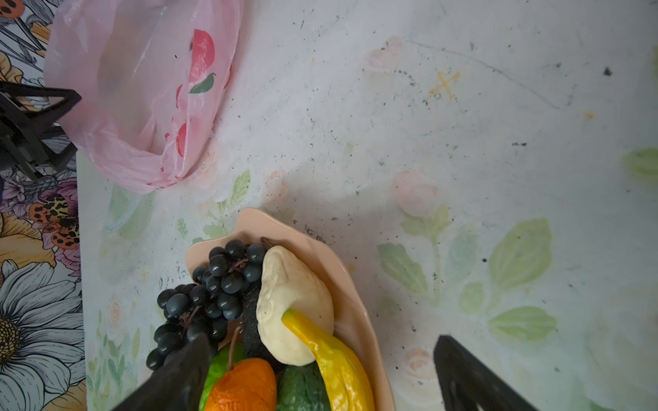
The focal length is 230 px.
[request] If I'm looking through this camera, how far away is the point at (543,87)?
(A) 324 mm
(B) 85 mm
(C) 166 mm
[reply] (C)
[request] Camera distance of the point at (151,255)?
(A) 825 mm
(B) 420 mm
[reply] (B)
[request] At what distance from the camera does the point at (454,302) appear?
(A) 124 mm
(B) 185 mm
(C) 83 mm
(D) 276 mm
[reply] (B)
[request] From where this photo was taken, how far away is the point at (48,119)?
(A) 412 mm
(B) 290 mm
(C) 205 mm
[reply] (B)
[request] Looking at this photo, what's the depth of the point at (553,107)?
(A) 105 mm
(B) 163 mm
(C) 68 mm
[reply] (B)
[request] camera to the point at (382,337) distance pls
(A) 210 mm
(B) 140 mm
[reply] (A)
